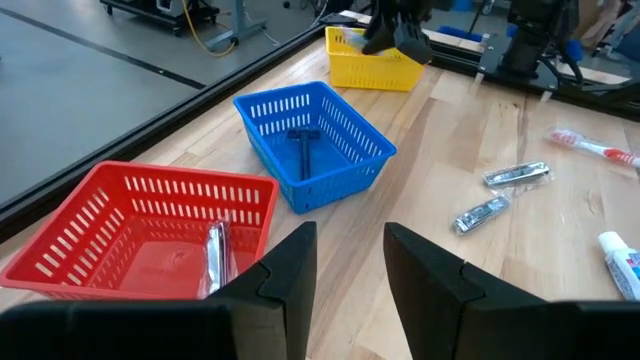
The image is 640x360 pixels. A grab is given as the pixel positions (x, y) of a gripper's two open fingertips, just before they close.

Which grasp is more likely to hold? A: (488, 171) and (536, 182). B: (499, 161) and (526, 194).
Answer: B

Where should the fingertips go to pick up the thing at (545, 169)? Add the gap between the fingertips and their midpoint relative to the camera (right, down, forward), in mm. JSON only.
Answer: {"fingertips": [[504, 165], [527, 188]], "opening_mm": 41, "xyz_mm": [225, -8, 376]}

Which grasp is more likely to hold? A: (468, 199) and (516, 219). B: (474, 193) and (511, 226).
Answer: B

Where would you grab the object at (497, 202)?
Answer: [[467, 202], [497, 227]]

